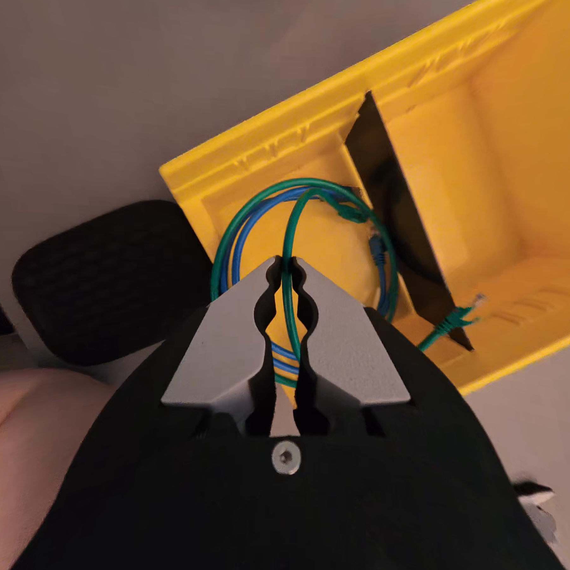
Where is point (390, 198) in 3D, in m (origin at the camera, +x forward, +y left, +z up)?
(0.200, -0.085, 0.070)

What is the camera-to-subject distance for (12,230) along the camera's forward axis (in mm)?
243

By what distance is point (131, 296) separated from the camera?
0.240 metres

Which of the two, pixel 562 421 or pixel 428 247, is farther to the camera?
pixel 562 421

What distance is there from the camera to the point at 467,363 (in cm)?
18.6

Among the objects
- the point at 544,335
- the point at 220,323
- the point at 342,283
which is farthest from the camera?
the point at 342,283

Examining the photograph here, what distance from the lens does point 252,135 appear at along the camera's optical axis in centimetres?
14.6

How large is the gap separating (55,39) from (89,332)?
25.5 centimetres

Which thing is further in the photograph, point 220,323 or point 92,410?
point 92,410

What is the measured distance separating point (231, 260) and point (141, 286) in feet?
0.309

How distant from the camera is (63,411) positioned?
221 mm

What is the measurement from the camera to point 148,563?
0.040 metres

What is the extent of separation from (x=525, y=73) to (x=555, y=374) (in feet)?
1.018

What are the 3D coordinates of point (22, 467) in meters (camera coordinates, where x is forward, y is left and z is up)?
(0.185, 0.184, -0.127)

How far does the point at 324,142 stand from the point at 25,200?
0.910ft

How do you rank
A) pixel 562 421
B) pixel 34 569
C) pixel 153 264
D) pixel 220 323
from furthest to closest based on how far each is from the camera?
pixel 562 421 → pixel 153 264 → pixel 220 323 → pixel 34 569

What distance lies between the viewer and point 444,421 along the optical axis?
2.37 inches

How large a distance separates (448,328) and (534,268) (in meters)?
0.138

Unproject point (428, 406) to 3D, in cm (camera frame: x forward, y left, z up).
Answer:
(6.3, -3.6, -3.0)

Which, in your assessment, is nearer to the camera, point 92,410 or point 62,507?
point 62,507

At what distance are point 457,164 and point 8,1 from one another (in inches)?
16.30

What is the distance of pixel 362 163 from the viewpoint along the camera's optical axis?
0.217 m

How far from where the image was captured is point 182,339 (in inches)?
3.32
